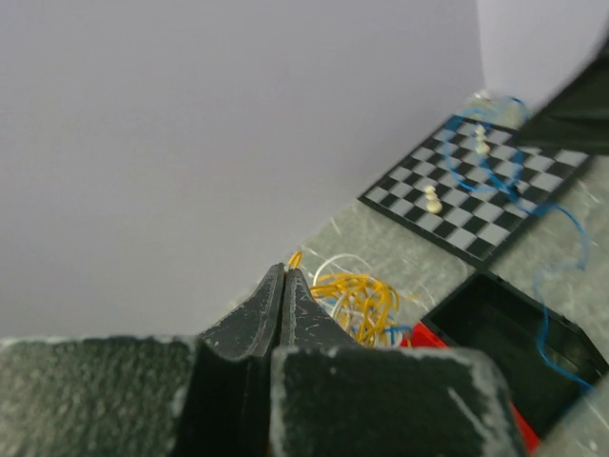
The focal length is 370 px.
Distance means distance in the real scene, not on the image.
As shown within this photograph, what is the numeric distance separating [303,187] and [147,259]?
1.075 ft

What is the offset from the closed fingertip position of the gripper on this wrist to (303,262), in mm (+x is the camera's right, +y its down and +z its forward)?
(6, 49, 638)

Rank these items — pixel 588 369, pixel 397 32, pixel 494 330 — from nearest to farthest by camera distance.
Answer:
pixel 588 369
pixel 494 330
pixel 397 32

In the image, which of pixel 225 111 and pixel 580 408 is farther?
pixel 225 111

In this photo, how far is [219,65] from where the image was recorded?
0.577 meters

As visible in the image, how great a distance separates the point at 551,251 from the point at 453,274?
0.151 m

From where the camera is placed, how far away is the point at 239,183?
687mm

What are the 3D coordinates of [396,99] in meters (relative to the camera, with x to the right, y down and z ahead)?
(0.197, -0.277, 0.784)

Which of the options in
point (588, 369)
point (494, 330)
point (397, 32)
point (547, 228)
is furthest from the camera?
point (397, 32)

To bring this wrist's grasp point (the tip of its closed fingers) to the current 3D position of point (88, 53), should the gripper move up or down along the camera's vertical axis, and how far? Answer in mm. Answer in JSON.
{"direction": "up", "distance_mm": 251}

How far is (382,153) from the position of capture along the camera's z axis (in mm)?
832

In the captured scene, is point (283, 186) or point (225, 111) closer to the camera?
point (225, 111)

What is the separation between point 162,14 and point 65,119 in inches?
7.74

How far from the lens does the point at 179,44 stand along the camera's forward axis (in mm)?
535

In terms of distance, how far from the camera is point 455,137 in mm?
813

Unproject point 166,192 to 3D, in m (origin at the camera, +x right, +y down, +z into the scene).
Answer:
(-0.230, -0.064, 0.627)

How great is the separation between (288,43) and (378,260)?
16.33 inches

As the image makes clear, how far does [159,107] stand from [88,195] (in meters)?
0.174

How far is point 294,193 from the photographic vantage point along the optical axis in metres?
0.761

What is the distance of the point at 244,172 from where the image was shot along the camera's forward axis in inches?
26.87

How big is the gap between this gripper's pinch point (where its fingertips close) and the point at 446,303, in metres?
0.428

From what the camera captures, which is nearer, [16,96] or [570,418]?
[570,418]

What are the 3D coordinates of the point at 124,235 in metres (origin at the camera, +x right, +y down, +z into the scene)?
(-0.301, 0.008, 0.624)

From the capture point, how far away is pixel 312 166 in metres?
0.752

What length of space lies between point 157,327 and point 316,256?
0.349 m

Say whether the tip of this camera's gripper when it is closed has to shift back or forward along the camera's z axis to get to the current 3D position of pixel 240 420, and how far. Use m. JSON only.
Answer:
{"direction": "back", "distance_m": 0.093}

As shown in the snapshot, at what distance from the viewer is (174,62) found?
1.783ft
